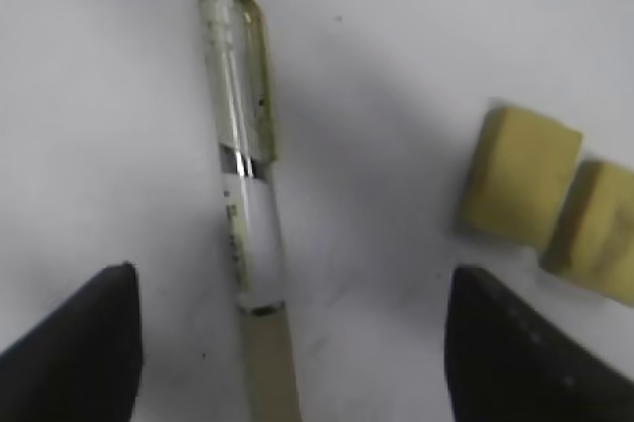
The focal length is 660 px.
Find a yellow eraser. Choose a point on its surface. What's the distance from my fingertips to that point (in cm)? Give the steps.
Where the fingertips would meet: pixel (293, 330), depth ≈ 12.0 cm
Yellow eraser: pixel (526, 157), depth ≈ 16.8 cm
Ahead = object depth - fingertip depth = 16.8 - 12.0 = 4.8 cm
Right of the fingertips ≈ 6.0 cm
Down from the fingertips ≈ -3.0 cm
Total distance = √(ahead² + right² + down²) = √(4.8² + 6.0² + (-3.0)²) = 8.2 cm
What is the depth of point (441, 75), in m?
0.179
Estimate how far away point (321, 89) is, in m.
0.177
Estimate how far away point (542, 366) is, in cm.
8.4
